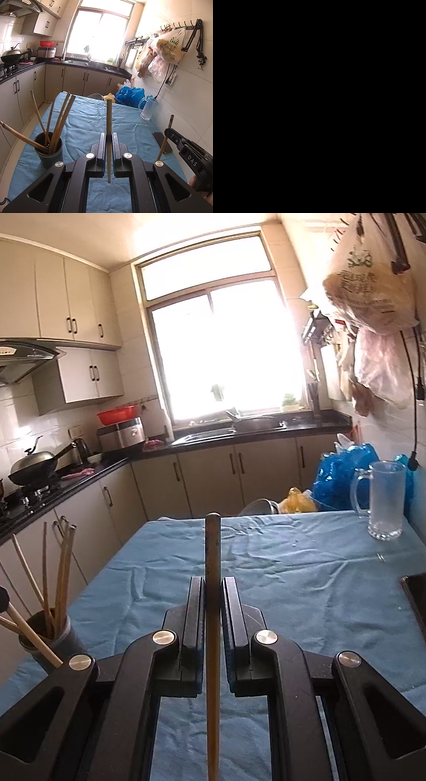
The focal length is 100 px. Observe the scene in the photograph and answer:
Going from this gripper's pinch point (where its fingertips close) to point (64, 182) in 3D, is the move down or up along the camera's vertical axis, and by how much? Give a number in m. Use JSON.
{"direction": "down", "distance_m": 0.018}

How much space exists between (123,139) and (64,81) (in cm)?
145.0

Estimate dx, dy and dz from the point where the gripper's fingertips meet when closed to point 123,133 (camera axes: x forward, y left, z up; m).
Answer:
(0.360, -0.082, -0.094)

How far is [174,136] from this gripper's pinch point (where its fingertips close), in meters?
0.13

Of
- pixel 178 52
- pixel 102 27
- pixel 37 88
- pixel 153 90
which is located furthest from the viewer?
pixel 102 27

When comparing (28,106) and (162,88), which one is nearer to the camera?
(162,88)

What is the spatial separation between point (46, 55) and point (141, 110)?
1562mm

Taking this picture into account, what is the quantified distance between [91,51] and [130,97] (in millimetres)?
1347

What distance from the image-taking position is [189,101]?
0.49 meters

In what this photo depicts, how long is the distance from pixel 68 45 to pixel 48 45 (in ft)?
1.63

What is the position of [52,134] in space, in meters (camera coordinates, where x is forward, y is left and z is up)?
(0.245, 0.150, -0.076)

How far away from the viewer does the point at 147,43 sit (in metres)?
0.84

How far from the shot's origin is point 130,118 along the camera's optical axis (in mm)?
630

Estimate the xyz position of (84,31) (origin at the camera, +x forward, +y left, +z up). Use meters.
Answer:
(1.647, 0.464, 1.573)

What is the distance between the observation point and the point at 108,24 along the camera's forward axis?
1.60 m

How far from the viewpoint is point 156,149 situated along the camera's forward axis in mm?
432

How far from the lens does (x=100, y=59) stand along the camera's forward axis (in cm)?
197.8

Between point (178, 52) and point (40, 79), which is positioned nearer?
point (178, 52)

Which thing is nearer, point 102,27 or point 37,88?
point 37,88

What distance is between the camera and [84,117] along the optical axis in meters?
0.52

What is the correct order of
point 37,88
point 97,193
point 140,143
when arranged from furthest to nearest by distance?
point 37,88 → point 140,143 → point 97,193

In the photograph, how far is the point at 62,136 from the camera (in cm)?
36.1

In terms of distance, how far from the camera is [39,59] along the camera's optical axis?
1.25 metres

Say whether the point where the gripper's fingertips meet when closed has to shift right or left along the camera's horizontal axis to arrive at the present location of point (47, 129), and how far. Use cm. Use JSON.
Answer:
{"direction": "left", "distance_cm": 16.1}

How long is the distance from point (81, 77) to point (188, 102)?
4.782 feet

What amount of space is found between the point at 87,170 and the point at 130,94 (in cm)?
93.0

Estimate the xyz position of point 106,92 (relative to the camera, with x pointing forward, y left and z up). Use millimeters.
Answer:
(1680, 7, 240)
